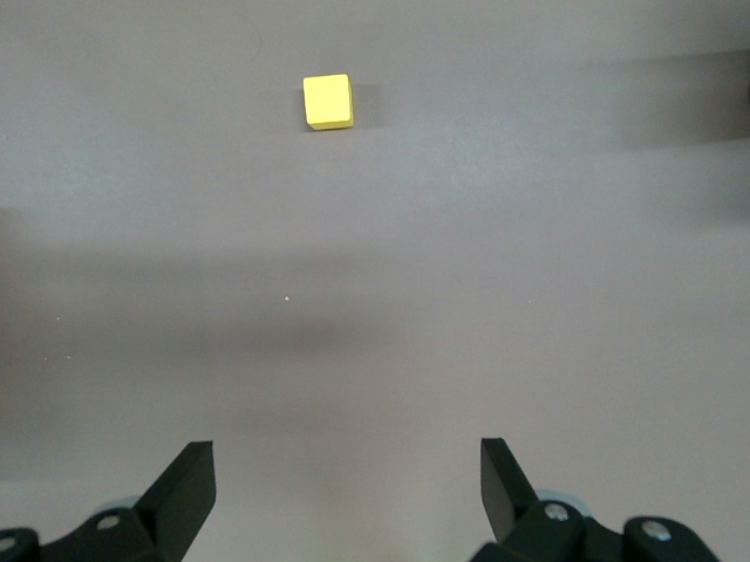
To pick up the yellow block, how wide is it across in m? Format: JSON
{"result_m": 0.052}
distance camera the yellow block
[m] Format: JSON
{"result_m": 0.500}
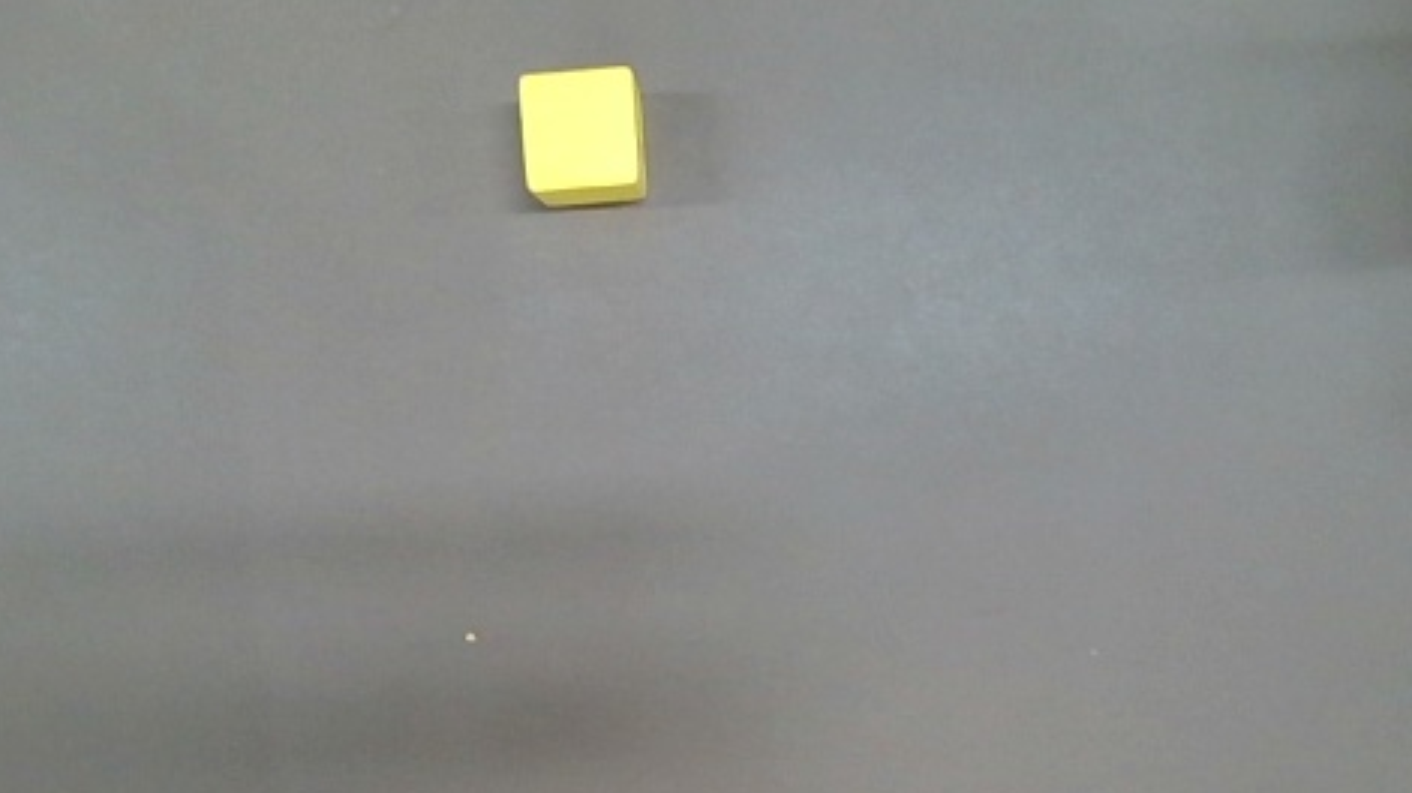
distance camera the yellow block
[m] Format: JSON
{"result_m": 0.499}
